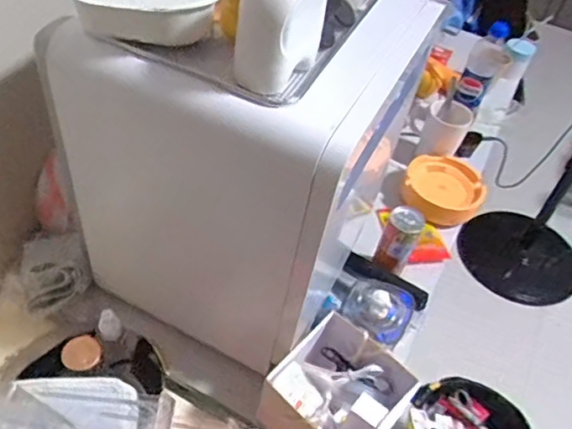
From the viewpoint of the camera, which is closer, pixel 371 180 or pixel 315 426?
pixel 315 426

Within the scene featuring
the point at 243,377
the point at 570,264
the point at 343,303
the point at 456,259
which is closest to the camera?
the point at 243,377

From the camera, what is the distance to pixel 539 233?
190.2 cm

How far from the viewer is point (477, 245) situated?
1805mm

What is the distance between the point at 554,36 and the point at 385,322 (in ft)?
7.476

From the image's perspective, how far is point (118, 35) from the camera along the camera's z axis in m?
0.481

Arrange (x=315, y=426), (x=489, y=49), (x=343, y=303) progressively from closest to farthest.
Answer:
(x=315, y=426)
(x=343, y=303)
(x=489, y=49)

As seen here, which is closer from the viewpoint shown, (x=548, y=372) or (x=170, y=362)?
(x=170, y=362)

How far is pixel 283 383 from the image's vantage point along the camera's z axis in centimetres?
65.1

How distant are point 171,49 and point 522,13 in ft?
5.207

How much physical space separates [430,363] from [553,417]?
16.69 inches

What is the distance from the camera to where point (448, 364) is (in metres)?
1.860

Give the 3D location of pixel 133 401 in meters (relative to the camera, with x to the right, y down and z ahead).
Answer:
(-0.172, 0.212, 0.614)

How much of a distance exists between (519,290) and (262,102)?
5.077ft

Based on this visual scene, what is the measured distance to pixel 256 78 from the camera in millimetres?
471

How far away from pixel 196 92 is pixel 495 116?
962 millimetres

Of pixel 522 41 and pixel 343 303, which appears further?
pixel 522 41

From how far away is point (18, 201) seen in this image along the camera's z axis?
778 millimetres

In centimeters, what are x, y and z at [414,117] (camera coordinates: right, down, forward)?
(26.5, -20.3, 117.4)

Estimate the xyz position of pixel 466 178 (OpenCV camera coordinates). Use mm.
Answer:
(320, -65, 1019)

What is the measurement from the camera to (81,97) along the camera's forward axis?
53.4 cm

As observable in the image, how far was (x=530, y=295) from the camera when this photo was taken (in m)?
1.786

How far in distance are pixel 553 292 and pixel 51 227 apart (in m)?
1.539
